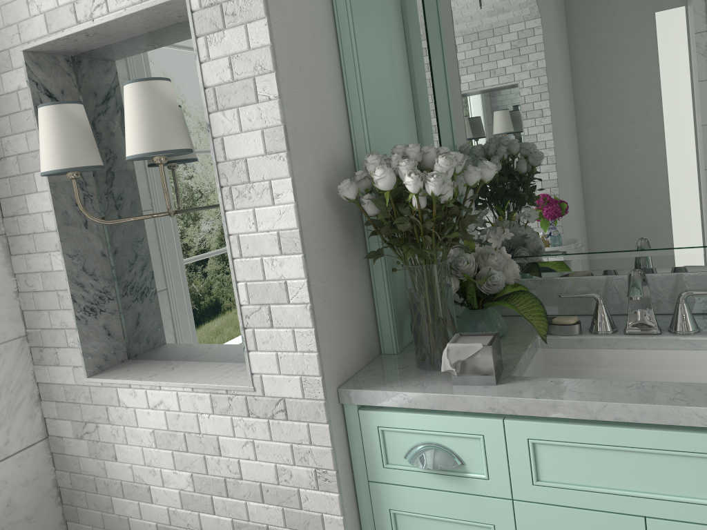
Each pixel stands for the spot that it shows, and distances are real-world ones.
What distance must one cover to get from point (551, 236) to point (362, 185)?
29.5 inches

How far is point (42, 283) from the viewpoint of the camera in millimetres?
2098

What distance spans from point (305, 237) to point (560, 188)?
93 centimetres

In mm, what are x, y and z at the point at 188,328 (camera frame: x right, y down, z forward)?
(-558, 301, 2071)

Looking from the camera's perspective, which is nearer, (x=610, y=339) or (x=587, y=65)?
(x=610, y=339)

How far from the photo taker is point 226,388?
179 centimetres

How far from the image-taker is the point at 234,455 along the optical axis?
5.98ft

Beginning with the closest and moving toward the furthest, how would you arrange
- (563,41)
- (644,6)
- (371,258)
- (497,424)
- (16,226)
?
(497,424) < (371,258) < (644,6) < (563,41) < (16,226)

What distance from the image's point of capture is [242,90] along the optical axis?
159 centimetres

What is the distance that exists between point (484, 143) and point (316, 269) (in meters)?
0.84

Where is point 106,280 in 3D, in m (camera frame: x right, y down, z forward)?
(-0.87, 0.15, 2.16)

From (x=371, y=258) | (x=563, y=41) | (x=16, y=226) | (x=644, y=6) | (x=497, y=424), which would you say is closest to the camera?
(x=497, y=424)

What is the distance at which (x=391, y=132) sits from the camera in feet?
6.62

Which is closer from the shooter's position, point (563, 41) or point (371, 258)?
point (371, 258)

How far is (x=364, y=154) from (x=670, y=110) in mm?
939

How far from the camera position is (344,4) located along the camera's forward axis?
5.94 ft

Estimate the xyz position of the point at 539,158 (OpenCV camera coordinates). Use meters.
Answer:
(0.62, -0.27, 2.05)

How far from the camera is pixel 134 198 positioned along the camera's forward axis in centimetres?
208

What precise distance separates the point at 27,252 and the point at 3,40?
2.31 ft

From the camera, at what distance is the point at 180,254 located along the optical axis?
80.0 inches

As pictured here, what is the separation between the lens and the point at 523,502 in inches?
59.5

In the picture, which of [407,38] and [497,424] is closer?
[497,424]

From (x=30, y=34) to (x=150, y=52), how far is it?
372mm
